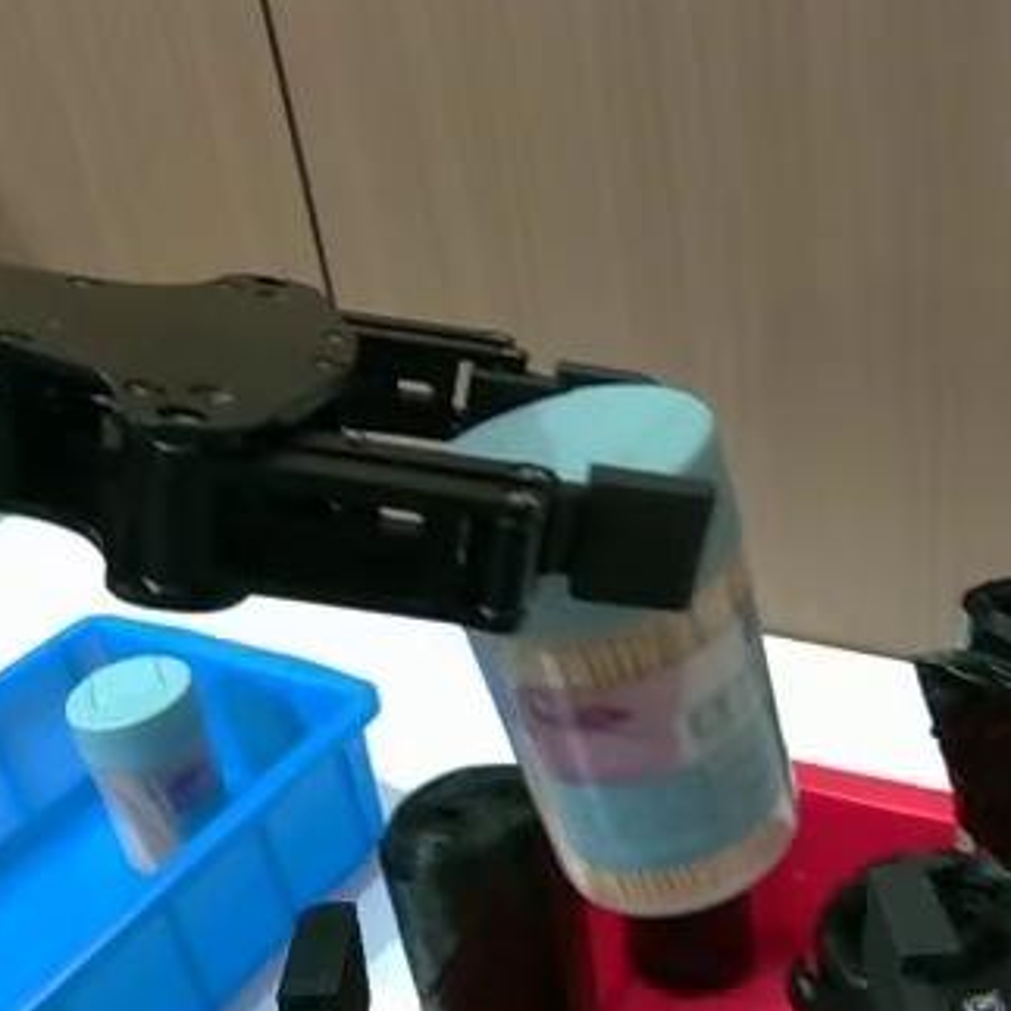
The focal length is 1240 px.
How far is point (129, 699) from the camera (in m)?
0.483
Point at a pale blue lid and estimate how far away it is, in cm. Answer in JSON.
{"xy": [136, 712], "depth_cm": 47.6}
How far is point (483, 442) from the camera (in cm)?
20.9
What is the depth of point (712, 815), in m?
0.207
